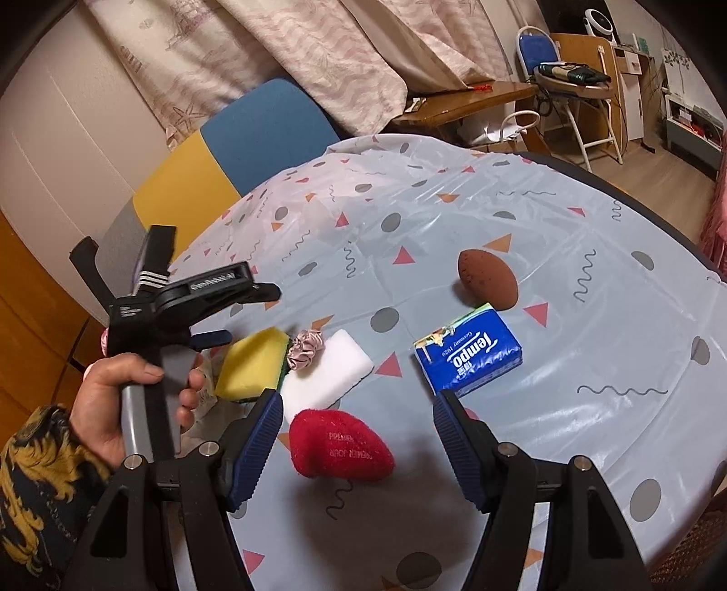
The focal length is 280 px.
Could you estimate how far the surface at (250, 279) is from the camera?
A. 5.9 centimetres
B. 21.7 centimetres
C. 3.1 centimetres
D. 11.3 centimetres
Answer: B. 21.7 centimetres
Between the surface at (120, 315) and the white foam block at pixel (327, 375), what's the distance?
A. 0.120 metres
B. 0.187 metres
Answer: B. 0.187 metres
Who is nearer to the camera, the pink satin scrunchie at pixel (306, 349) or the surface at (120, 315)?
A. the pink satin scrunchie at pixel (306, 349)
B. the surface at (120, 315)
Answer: B. the surface at (120, 315)
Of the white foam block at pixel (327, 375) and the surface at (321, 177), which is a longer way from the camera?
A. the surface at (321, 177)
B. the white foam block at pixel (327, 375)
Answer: A. the surface at (321, 177)
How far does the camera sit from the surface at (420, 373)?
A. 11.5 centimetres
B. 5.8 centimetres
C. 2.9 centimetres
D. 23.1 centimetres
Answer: D. 23.1 centimetres
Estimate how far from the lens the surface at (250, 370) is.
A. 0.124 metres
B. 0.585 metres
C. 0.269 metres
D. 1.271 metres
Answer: C. 0.269 metres
